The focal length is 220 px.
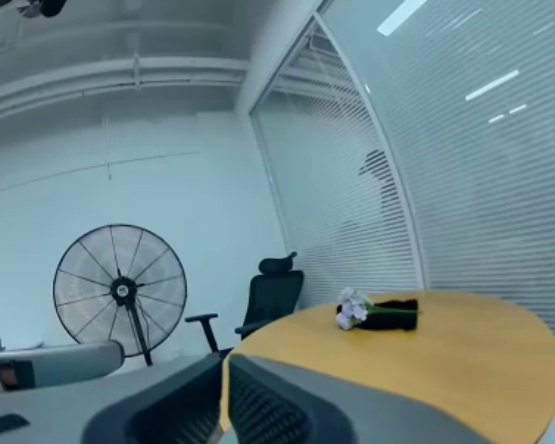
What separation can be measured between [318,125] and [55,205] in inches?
85.59

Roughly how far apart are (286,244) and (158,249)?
112.0cm

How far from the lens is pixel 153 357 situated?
4.651ft

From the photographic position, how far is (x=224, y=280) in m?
1.79

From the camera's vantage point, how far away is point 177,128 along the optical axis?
6.436 ft

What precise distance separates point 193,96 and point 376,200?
2.12m

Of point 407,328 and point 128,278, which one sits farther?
point 128,278

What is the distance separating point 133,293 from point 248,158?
5.376 ft

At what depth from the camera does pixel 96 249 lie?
0.96 meters

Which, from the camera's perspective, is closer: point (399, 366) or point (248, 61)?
point (399, 366)

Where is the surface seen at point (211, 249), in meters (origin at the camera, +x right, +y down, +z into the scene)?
(-0.562, 0.231, 1.810)

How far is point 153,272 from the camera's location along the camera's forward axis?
113.8cm

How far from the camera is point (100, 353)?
0.352 ft

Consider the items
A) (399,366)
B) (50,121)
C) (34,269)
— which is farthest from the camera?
(50,121)

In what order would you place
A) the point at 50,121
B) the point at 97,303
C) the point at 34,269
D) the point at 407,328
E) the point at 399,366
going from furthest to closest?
1. the point at 50,121
2. the point at 34,269
3. the point at 97,303
4. the point at 407,328
5. the point at 399,366

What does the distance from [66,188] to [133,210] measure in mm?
660

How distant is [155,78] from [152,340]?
209.5 cm

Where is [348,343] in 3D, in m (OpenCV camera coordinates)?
(0.240, 0.380, 0.651)

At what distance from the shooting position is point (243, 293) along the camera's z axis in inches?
72.03

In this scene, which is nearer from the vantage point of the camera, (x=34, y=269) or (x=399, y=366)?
(x=399, y=366)

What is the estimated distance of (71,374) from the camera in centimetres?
8.3

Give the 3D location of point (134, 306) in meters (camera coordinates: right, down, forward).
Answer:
(-0.818, 0.491, 1.045)

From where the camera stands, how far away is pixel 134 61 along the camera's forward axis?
52.03 inches
